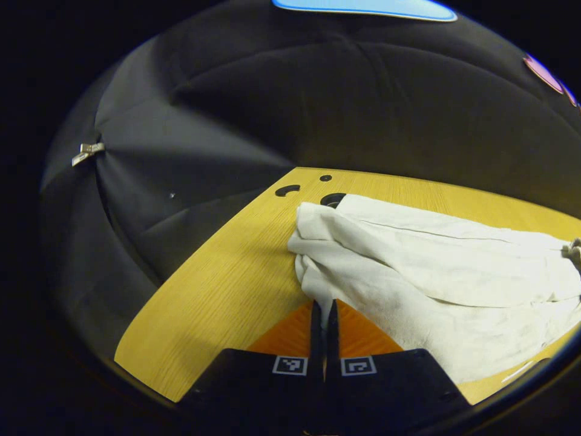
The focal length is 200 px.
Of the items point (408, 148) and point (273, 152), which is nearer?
point (408, 148)

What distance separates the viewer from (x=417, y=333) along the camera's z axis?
0.088 m

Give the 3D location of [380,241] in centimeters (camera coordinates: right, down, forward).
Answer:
(8.4, 2.5, 16.7)

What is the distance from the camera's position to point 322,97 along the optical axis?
0.247 m

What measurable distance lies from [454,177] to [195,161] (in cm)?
52.3

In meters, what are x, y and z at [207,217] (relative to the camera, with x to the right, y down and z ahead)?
(-0.212, -0.003, 0.463)

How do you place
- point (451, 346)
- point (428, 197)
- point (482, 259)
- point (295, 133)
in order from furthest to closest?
point (295, 133) > point (428, 197) > point (482, 259) > point (451, 346)

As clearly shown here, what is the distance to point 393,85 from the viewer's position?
0.589ft

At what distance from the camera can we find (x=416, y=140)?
23.6 cm

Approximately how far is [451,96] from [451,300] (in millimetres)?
290

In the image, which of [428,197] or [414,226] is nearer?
[414,226]

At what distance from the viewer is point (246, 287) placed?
0.579 feet

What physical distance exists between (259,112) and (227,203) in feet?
0.805

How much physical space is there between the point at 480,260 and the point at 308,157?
0.351 m

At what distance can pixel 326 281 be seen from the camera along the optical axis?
0.505ft

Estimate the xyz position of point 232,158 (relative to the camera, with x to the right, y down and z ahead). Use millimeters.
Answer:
(-129, -141, 386)

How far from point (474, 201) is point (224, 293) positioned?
38.3cm

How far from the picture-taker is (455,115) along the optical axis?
0.539 feet

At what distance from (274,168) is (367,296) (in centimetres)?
35.4

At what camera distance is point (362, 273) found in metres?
0.144

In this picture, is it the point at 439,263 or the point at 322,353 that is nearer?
the point at 322,353

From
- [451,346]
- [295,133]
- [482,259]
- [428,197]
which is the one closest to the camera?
[451,346]

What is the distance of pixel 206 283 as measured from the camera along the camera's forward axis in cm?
18.8
